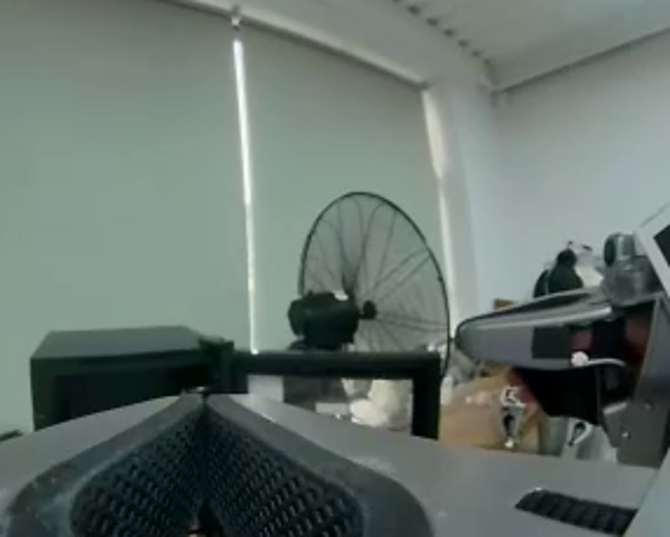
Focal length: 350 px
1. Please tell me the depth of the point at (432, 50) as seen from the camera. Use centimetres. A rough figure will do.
252 centimetres from the camera.
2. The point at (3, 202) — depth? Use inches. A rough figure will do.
Looks like 34 inches.
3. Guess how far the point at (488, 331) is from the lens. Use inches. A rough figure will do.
It's roughly 10 inches from the lens.
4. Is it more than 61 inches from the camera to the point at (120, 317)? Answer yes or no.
No.
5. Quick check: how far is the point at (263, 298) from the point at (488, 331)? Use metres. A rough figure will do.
It comes to 1.49 metres.
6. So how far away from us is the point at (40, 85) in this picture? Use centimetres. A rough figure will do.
Roughly 93 centimetres.
